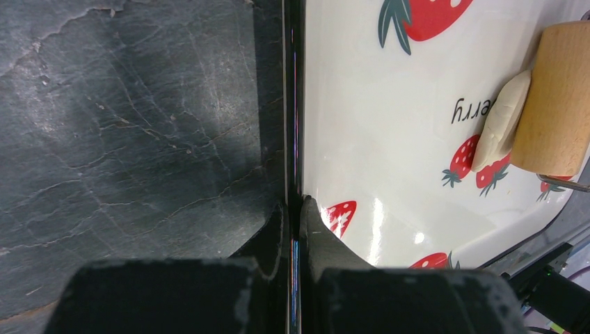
- At what distance from the camera does point (90,42) appear? Tell me briefly.
- 3.6 inches or so.
- At what distance from the camera does point (173,234) appear? Tell me briefly.
- 5.1 inches or so.
- At what distance from the camera does point (358,233) appear? Tell me briefly.
- 7.5 inches or so.
- At what distance from the camera does point (489,128) appear? Tell me briefly.
- 8.1 inches or so.
- At what distance from the camera does point (174,60) appear? Tell me briefly.
- 4.1 inches or so.
- At what distance from the camera does point (232,187) appear? Tell me briefly.
- 5.3 inches or so.
- Estimate the distance from the camera to point (509,84). Tell me briefly.
- Estimated at 7.8 inches.
- How far do you reckon point (489,128) is from point (90,42)? Tell me briefly.
- Straight line: 8.9 inches.
